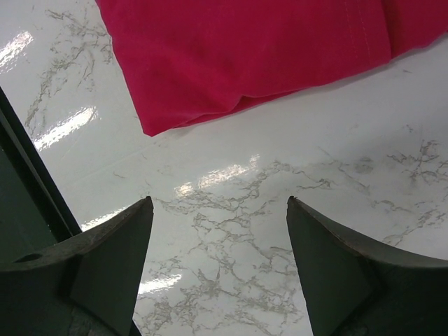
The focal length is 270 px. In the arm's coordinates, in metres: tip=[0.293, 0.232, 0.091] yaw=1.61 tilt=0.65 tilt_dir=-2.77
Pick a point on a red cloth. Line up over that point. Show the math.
Red cloth: pixel (199, 61)
Where the gripper would land: (243, 169)
Error right in the picture ≈ -0.028 m
Error up in the picture ≈ 0.082 m
Picture right, in the arm's axes = (cos(yaw), sin(yaw)) = (cos(1.61), sin(1.61)) = (-0.039, 0.999)
Picture up, in the arm's axes = (-sin(yaw), cos(yaw)) = (-0.999, -0.039)
Move = error right × picture right + error up × picture up = -0.028 × (-0.039, 0.999) + 0.082 × (-0.999, -0.039) = (-0.081, -0.031) m
New position = tip + move = (0.293, 0.232) + (-0.081, -0.031) = (0.212, 0.201) m
Distance to move = √((-0.081)² + (-0.031)²) = 0.087 m
Lined up to begin with (within 0.02 m)? 0.087 ≥ 0.02, so no
